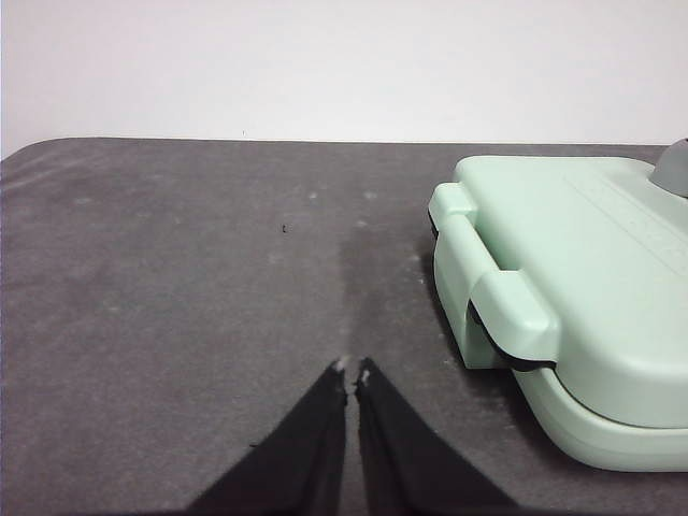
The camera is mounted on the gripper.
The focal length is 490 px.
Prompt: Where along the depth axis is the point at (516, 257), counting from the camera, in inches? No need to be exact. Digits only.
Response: 11

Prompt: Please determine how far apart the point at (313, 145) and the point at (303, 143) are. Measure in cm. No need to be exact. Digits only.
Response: 2

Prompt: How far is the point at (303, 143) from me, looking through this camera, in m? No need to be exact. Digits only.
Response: 0.71

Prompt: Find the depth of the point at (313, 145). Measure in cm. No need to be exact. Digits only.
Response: 70

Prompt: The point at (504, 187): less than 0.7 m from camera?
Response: Yes.

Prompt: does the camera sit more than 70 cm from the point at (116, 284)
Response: No.

